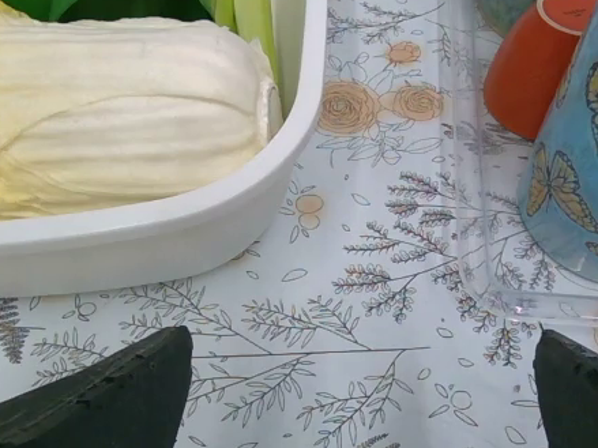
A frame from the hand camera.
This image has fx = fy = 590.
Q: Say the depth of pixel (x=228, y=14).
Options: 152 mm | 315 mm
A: 315 mm
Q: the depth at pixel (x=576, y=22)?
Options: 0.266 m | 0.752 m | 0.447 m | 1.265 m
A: 0.266 m
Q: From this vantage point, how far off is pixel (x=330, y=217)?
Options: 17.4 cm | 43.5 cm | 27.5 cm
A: 27.5 cm
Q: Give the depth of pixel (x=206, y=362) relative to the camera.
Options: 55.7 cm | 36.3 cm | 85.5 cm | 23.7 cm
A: 23.7 cm
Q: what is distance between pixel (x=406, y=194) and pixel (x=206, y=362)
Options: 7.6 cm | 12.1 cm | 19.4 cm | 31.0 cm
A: 12.1 cm
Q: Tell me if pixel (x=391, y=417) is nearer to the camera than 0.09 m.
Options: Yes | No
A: No
